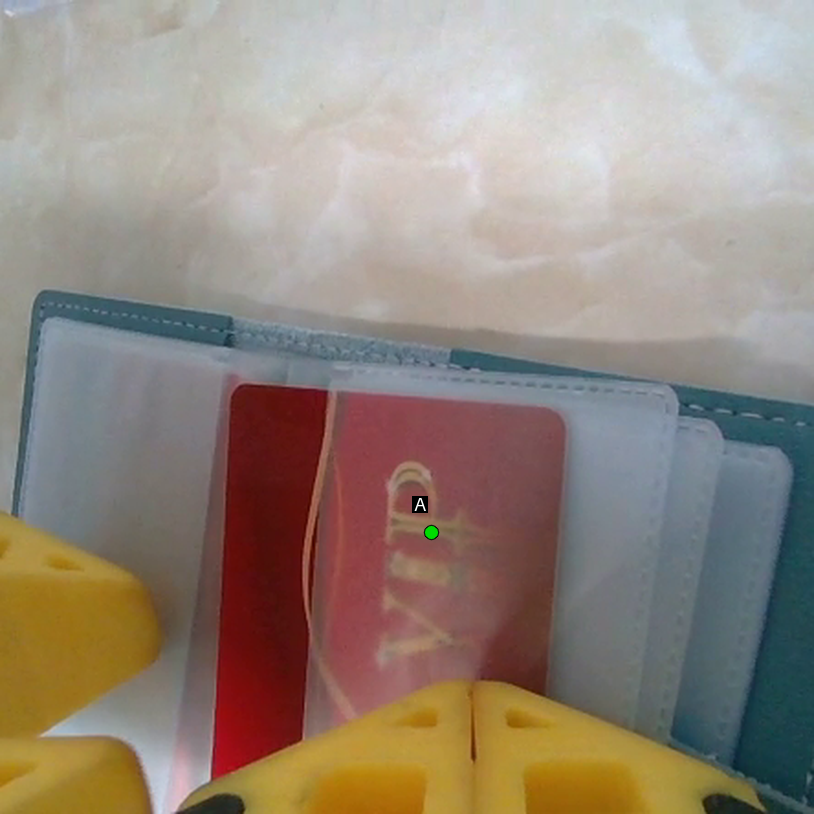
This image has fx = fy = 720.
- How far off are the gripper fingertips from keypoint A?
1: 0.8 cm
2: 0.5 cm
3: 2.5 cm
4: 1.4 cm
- 3
